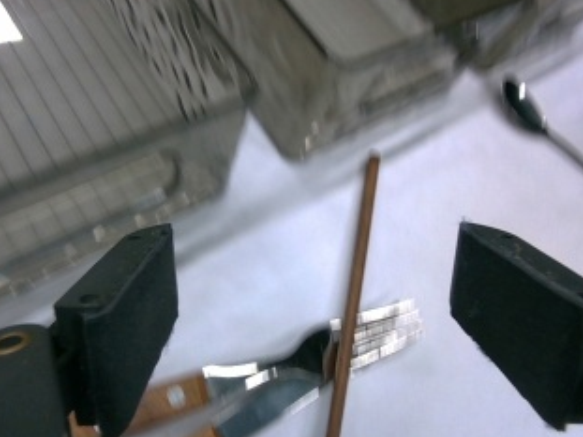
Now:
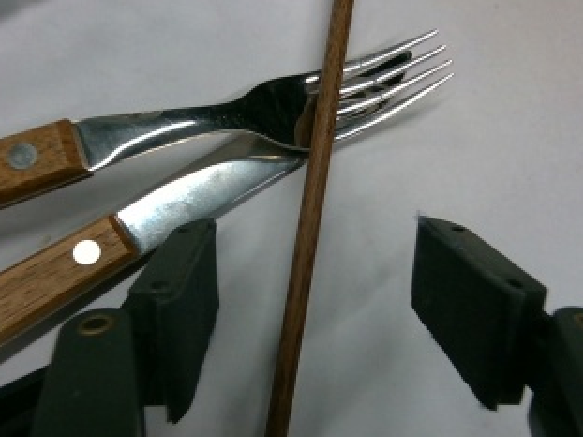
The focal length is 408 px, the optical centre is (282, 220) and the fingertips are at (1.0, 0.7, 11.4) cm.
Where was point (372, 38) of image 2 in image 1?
[374, 296]
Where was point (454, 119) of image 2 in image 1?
[428, 353]
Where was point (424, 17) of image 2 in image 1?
[408, 280]
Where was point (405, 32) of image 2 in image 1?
[395, 291]
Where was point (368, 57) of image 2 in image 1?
[371, 310]
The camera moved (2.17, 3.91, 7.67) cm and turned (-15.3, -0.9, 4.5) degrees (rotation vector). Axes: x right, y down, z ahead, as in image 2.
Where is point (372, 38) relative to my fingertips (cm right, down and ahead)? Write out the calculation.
Match in image 1: (374, 296)
Lens distortion: small
Corrected for the turn = (374, 296) rotated by (15.3, 0.9, -4.5) degrees = (381, 179)
Shift in y = 179 - 38 = 141 px
Pixels from centre = 179 - 220 = -41 px
Depth = (focal length × move down - pixels from centre × move ahead) / shift = (408 × 3.91 - (-41) × 7.67) / 141 = (1595.28 - (-314.47)) / 141 = 1909.75 / 141 = 13.5 cm
Right of the camera = (x - centre x) × depth / focal length = (372 - 282) × 13.5 / 408 = 3.0 cm
Down from the camera = (y - centre y) × depth / focal length = (38 - 220) × 13.5 / 408 = -6.0 cm
From the fingertips = (right, down, depth) - fingertips = (3.0, -6.0, 13.5) - (1.0, 0.7, 11.4) = (2.0, -6.7, 2.1) cm
Between the fingers? no
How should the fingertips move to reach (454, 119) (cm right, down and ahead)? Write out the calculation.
Match in image 1: (428, 353)
Lens distortion: small
Corrected for the turn = (428, 353) rotated by (15.3, 0.9, -4.5) degrees = (434, 229)
Shift in y = 229 - 119 = 110 px
Pixels from centre = 229 - 220 = 9 px
Depth = (focal length × move down - pixels from centre × move ahead) / shift = (408 × 3.91 - 9 × 7.67) / 110 = (1595.28 - 69.03) / 110 = 1526.25 / 110 = 13.9 cm
Right of the camera = (x - centre x) × depth / focal length = (454 - 282) × 13.9 / 408 = 5.9 cm
Down from the camera = (y - centre y) × depth / focal length = (119 - 220) × 13.9 / 408 = -3.4 cm
From the fingertips = (right, down, depth) - fingertips = (5.9, -3.4, 13.9) - (1.0, 0.7, 11.4) = (4.9, -4.1, 2.5) cm
Between the fingers? no
